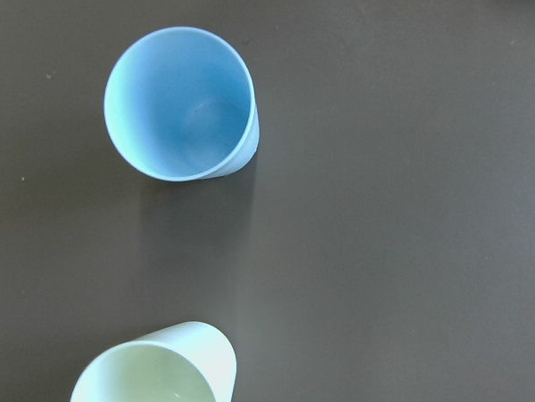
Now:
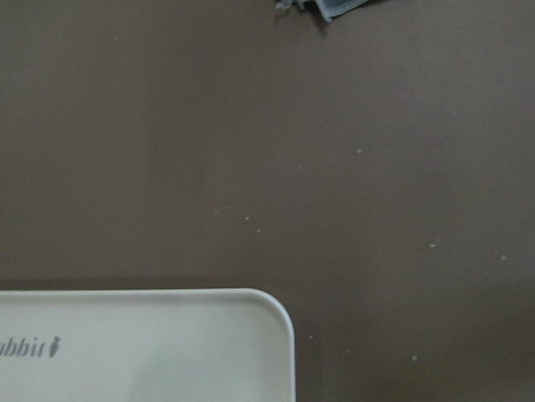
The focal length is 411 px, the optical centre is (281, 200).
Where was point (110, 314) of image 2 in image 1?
out of view
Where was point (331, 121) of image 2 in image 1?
out of view
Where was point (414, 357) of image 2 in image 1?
[21, 181]
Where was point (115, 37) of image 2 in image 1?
out of view
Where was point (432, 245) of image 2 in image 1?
[49, 77]
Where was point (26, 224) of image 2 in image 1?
out of view
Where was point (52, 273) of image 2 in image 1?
out of view
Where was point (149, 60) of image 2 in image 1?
out of view
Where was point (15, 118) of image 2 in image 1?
out of view
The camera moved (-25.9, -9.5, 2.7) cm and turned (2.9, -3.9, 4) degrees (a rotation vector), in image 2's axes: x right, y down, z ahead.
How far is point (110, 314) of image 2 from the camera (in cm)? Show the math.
Same point in image 1: out of view, so can't triangulate
Depth by eye ≈ 32.2 cm
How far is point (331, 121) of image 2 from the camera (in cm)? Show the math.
Same point in image 1: out of view, so can't triangulate
Depth by eye ≈ 30.7 cm
